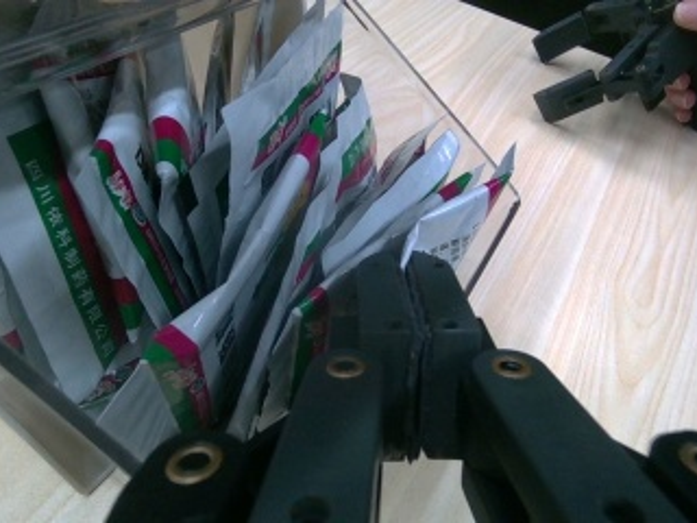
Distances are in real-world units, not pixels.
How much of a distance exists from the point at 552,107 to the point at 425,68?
101 mm

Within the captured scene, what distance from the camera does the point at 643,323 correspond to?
0.22 m

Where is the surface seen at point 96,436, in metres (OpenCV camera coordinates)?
(-0.039, 0.027, 0.073)

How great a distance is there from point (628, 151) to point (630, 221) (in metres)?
0.08

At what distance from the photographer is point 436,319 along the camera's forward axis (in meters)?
0.08

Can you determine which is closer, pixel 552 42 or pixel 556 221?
pixel 556 221

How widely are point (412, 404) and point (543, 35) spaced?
0.40 metres

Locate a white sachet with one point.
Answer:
(449, 223)

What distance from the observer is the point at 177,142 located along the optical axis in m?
0.10

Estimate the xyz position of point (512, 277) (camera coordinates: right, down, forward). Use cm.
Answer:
(8.1, 0.8, 23.3)

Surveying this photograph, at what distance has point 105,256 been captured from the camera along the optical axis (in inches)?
4.40

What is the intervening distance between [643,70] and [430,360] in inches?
11.25

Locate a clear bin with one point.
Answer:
(486, 234)

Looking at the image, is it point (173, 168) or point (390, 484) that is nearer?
point (173, 168)

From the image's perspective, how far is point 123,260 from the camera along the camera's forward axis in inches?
4.34

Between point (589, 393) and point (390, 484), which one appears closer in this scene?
point (390, 484)

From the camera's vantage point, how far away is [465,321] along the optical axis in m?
0.08

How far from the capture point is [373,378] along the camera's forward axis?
68 mm

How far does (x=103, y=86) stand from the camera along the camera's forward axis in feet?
0.34
